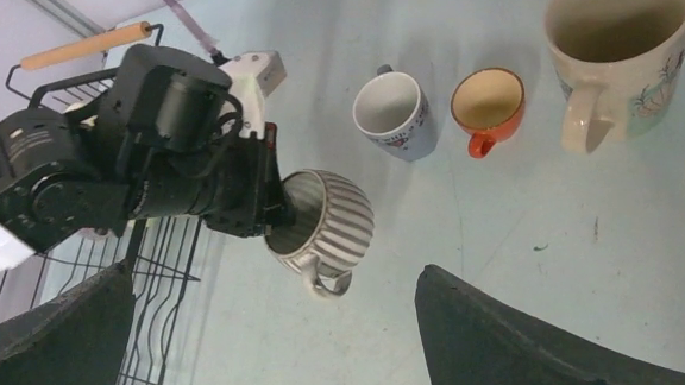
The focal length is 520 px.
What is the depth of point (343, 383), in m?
0.518
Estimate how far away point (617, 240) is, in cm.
42.6
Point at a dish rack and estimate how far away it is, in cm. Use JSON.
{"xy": [157, 244], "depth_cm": 72.8}
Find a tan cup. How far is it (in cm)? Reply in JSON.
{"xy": [622, 8], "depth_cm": 37.7}
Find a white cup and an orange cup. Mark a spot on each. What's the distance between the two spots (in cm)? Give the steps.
White cup: pixel (395, 105), depth ≈ 52.6 cm
Orange cup: pixel (490, 98), depth ≈ 50.4 cm
Gap across the image ≈ 8.9 cm
Depth gap = 52.6 - 50.4 = 2.2 cm
Total distance = sqrt(gap across the image^2 + depth gap^2) = sqrt(8.9^2 + 2.2^2) = 9.2 cm
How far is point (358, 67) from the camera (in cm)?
63.5
